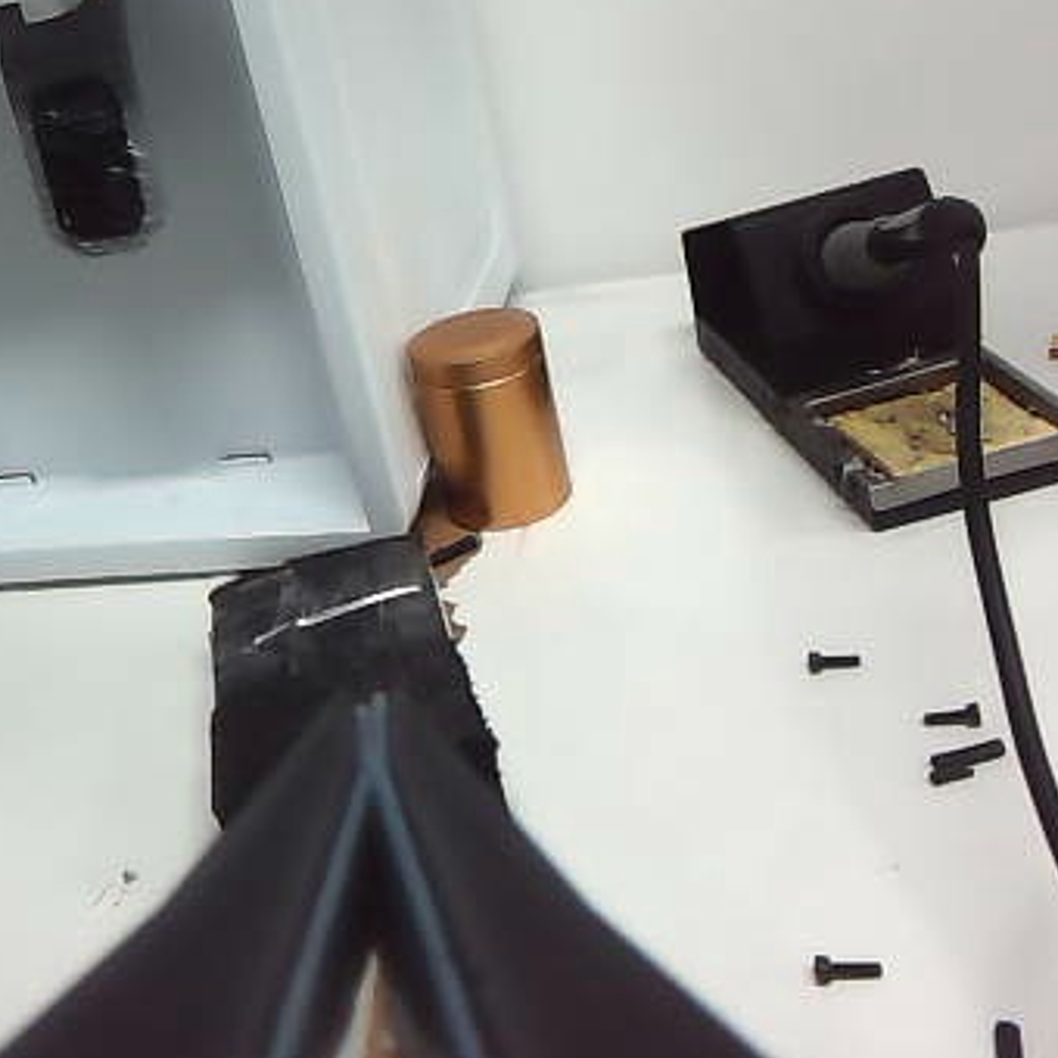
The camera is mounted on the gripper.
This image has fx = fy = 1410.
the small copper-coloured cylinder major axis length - 2.9 inches
